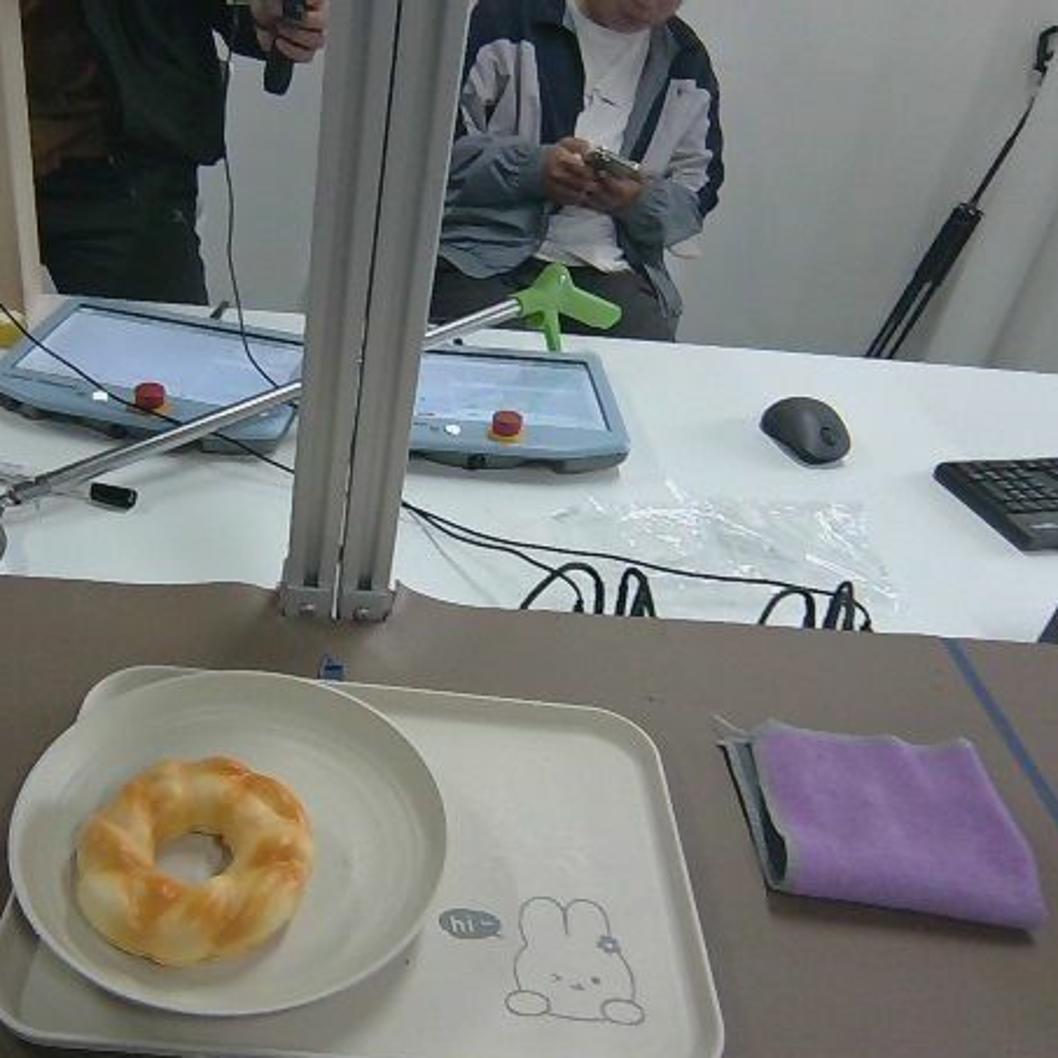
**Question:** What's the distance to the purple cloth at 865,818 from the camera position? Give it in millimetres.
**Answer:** 558 mm

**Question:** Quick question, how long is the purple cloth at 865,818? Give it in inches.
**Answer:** 5.9 in

